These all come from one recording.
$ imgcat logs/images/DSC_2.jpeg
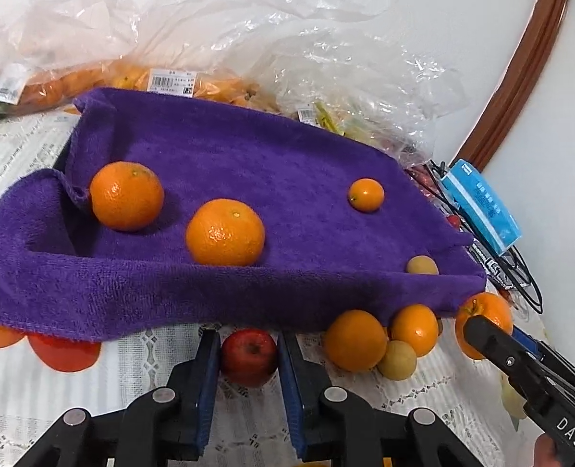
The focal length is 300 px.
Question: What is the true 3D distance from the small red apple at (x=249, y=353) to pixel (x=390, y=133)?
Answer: 12.7 inches.

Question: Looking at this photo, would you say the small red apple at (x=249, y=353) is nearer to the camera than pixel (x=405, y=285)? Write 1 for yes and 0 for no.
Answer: 1

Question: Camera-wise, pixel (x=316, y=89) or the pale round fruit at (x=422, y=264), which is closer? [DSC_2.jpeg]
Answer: The pale round fruit at (x=422, y=264).

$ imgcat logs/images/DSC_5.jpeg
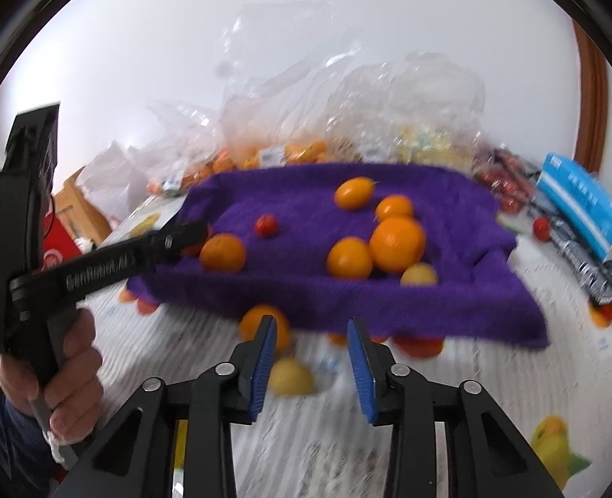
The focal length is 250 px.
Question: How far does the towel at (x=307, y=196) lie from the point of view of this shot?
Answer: 12.1 inches.

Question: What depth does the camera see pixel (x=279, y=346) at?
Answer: 5.6 inches.

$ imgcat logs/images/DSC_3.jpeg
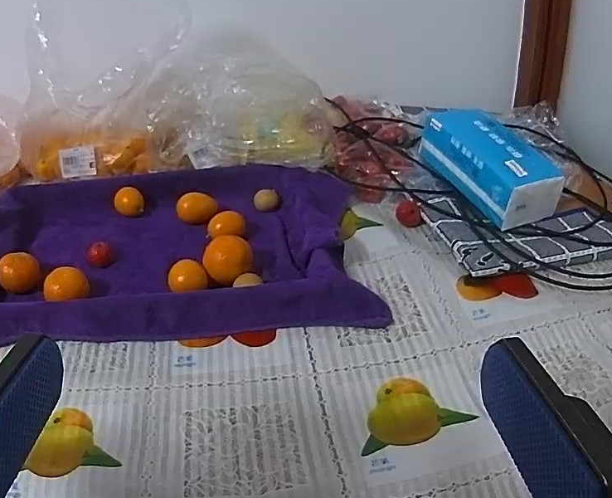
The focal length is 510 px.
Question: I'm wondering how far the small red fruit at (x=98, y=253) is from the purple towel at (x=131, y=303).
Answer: 4.0 inches.

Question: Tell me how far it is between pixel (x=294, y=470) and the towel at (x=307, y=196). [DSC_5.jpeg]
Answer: 11.2 inches.

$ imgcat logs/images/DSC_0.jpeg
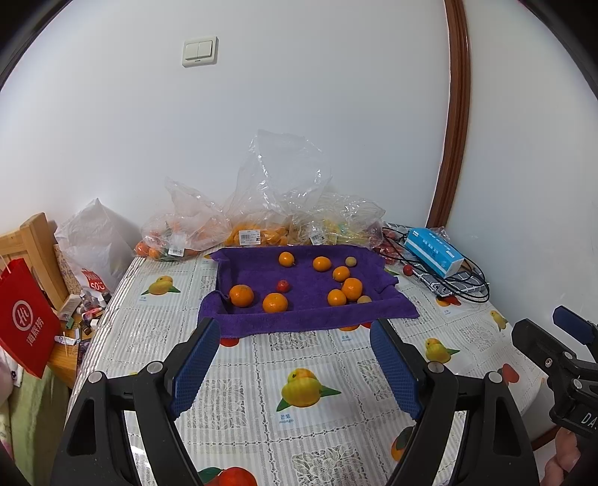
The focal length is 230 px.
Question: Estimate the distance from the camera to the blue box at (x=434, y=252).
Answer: 19.9 inches.

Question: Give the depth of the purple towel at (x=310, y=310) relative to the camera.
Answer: 13.7 inches.

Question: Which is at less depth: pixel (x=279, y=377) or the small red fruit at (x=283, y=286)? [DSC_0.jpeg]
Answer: Pixel (x=279, y=377).

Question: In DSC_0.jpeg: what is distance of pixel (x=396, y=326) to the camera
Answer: 14.8 inches.

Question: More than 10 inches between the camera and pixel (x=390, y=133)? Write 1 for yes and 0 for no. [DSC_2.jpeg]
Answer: 1

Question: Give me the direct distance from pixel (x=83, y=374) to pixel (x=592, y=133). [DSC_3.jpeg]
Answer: 26.6 inches.

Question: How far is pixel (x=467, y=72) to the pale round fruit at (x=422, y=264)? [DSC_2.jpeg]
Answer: 20.8 inches.

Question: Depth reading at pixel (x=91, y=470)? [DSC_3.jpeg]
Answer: 11.7 inches.

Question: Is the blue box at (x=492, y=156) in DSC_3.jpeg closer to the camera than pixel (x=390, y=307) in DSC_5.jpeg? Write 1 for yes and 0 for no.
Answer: 0

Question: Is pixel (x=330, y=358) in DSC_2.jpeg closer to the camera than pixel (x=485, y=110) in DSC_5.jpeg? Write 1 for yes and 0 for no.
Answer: 1

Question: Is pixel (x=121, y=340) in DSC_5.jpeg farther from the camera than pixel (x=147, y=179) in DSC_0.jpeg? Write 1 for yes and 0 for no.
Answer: 0

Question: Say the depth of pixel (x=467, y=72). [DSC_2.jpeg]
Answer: 18.6 inches.

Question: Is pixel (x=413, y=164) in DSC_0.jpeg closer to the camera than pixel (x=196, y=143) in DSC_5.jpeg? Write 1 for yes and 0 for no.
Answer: 0

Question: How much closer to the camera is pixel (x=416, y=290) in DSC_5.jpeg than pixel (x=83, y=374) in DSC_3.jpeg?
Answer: 9.3 inches.

